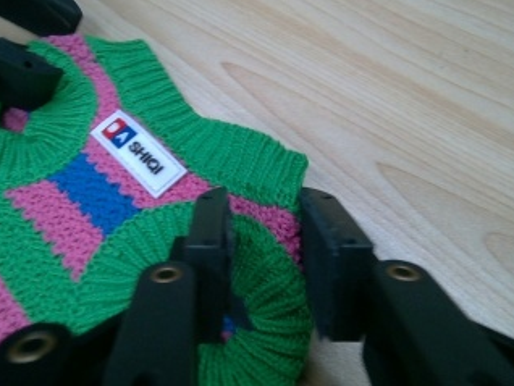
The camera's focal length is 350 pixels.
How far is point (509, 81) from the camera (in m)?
0.139
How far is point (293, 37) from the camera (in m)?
0.156
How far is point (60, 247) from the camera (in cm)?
9.2
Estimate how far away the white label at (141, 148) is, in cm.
12.0
